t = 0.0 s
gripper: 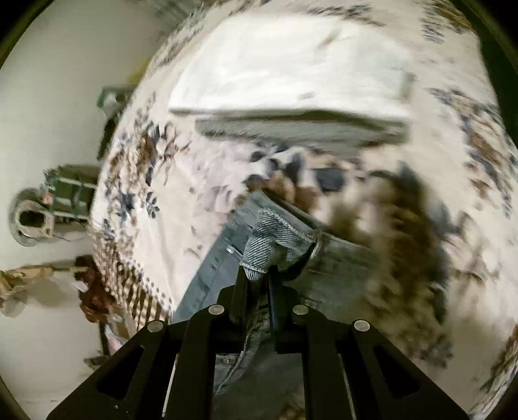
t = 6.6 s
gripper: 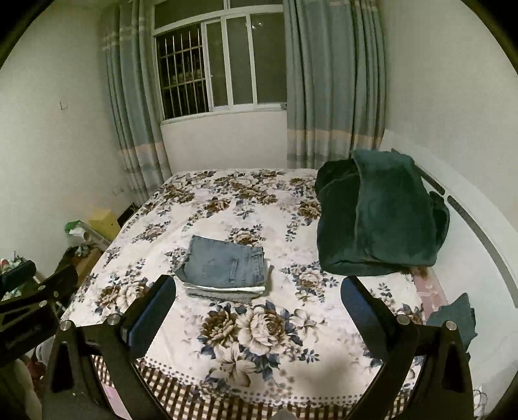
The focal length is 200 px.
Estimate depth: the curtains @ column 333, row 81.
50.1 in
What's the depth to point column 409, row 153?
40.4 in
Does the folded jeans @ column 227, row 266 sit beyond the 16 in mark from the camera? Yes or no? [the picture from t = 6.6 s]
yes
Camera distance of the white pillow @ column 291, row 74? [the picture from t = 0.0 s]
6.6 in
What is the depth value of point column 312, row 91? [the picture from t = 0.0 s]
6.2 in
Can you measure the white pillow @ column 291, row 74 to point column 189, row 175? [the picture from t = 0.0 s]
10.0 in
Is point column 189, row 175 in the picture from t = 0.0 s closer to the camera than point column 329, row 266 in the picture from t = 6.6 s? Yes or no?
yes
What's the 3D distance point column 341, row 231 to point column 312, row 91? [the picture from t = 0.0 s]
6.5 in
